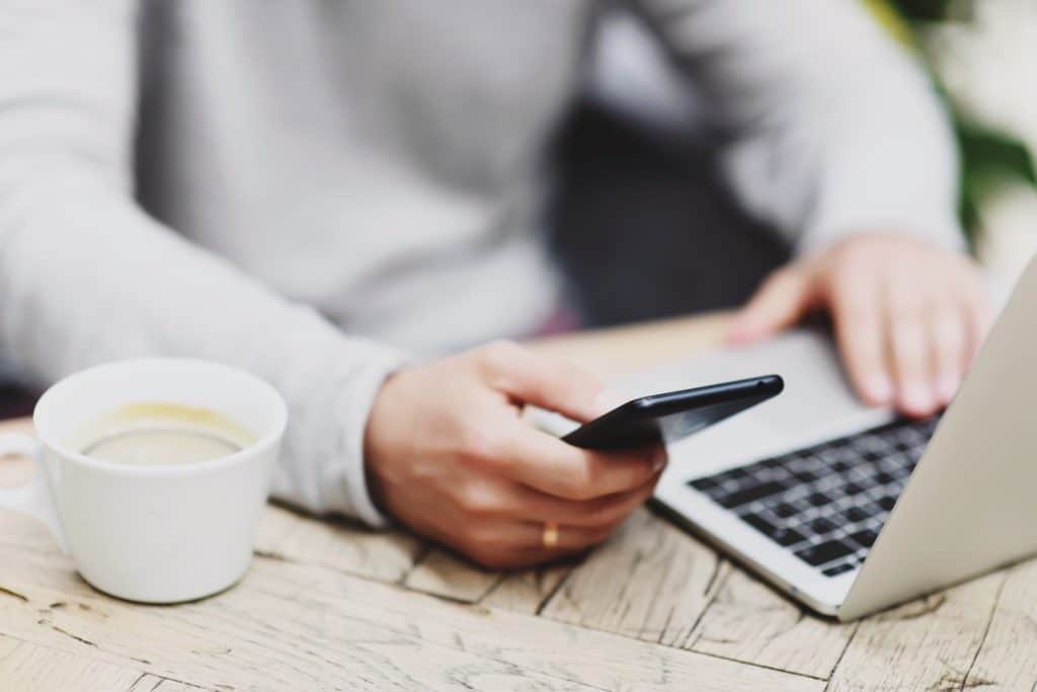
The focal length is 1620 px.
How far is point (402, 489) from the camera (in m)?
0.685
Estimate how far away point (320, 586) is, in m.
0.652
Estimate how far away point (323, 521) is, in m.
0.704
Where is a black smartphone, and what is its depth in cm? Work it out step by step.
Position in the image: (672, 414)
Opposite edges: (564, 441), (784, 383)
Apparent size = √((784 − 564)² + (441 − 383)²) = 228 px
Actual size ≈ 8.5 cm
Distance from the camera = focal length × actual size ÷ apparent size = 1620 × 8.5 ÷ 228 = 60.4 cm
